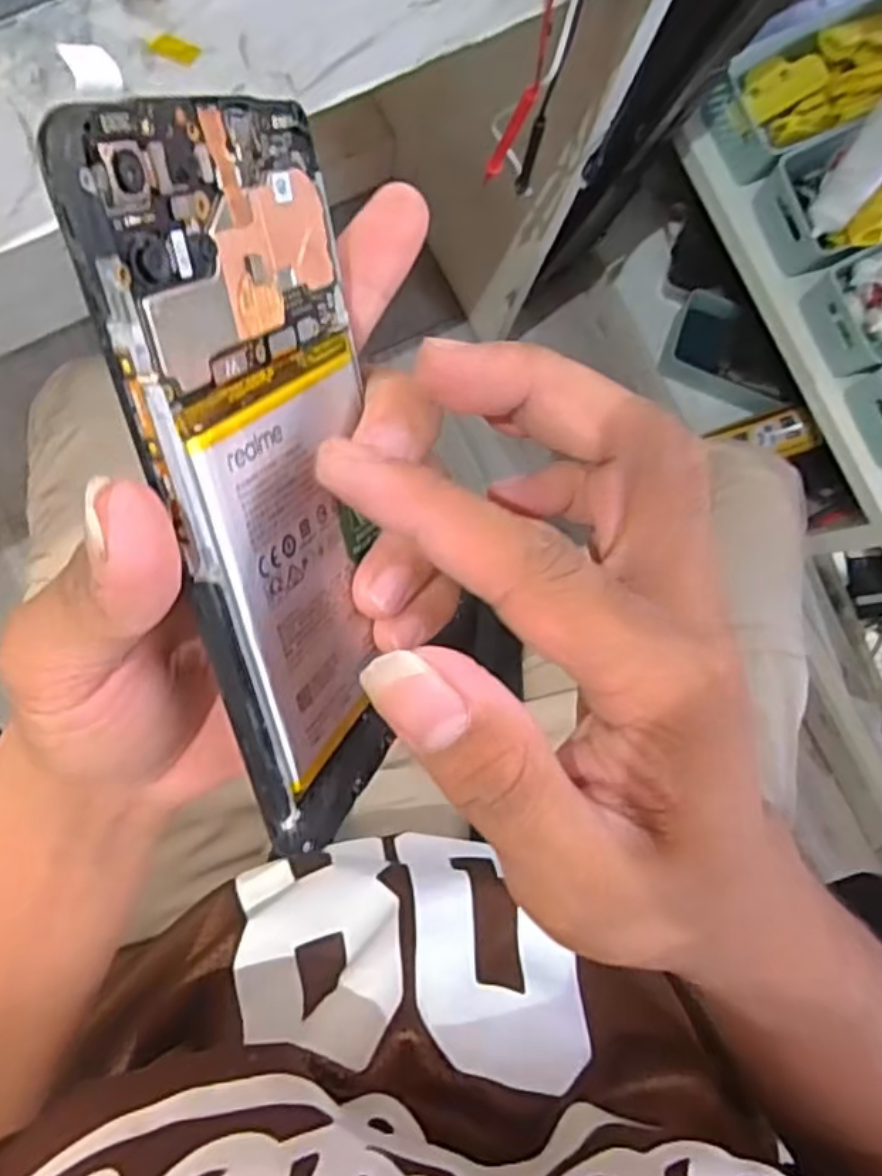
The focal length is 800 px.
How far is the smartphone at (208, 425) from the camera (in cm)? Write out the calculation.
Edges: (64, 102), (324, 848)
Real size parallel to the image plane ≈ 17.6 cm
Apparent size = √((324 − 64)² + (848 − 102)²) = 790 px
Distance from the camera = focal length × real size ÷ apparent size = 800 × 17.6 ÷ 790 = 17.8 cm
